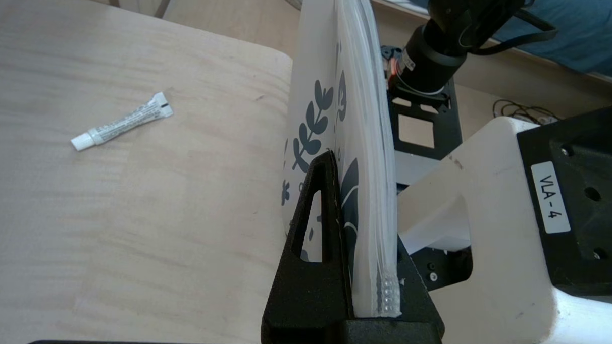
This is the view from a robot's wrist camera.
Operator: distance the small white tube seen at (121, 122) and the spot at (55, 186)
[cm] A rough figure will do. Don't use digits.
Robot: six centimetres
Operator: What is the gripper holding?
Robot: A white packet or pouch with dark leaf patterns
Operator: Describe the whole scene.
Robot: A black gripper holds a thin white item with dark leaf patterns above a pale wooden surface. A small white tube lies on the wood to the left. On the right are white and black robot parts, one with a label reading "VLA-4", and some blue fabric is visible at the top right.
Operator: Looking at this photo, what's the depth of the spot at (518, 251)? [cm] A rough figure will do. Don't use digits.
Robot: eighteen centimetres
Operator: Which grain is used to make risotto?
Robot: Short-grain rice, such as arborio
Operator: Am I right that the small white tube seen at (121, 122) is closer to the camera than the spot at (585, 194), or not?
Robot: nope
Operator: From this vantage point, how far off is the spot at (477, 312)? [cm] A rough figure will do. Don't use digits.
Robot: twenty centimetres
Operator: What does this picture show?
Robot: A close view from a robot gripper grasping a white, leaf-patterned item over a light wooden surface, with a small tube lying nearby.
